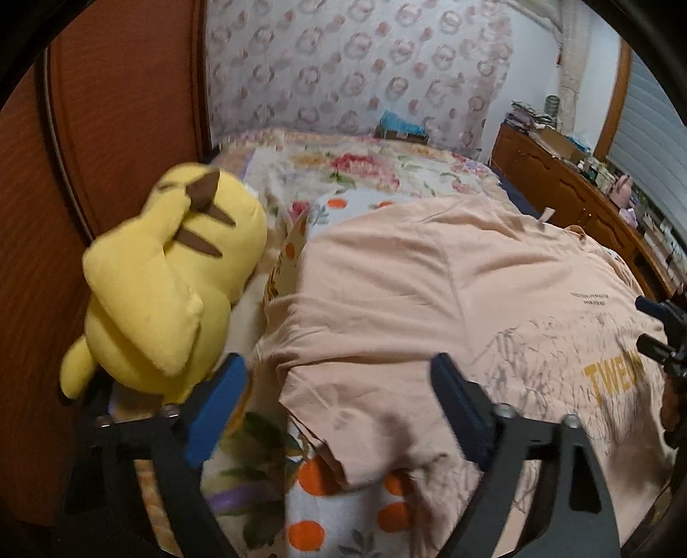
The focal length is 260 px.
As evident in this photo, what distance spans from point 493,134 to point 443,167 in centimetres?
125.0

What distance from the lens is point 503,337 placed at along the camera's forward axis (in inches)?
7.00

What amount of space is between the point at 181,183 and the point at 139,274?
0.532 ft

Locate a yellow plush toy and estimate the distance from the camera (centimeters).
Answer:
(168, 283), 26.0 centimeters

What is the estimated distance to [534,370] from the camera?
0.160m

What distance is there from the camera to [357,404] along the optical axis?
141 mm

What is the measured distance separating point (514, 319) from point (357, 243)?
154mm

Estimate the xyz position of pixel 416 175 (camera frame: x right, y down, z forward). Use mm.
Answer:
(314, -451, 951)

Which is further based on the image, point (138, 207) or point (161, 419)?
point (138, 207)

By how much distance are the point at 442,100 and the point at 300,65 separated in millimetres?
1048

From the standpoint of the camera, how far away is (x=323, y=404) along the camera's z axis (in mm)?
139

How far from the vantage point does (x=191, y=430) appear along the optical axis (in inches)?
2.41

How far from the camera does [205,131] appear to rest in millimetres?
868

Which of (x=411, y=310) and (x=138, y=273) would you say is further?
(x=138, y=273)

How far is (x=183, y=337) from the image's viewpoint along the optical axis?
0.842ft

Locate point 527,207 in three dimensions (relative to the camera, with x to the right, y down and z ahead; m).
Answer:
(0.887, -0.383, 0.967)

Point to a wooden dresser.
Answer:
(571, 193)

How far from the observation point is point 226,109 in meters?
1.491

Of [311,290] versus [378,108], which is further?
[378,108]
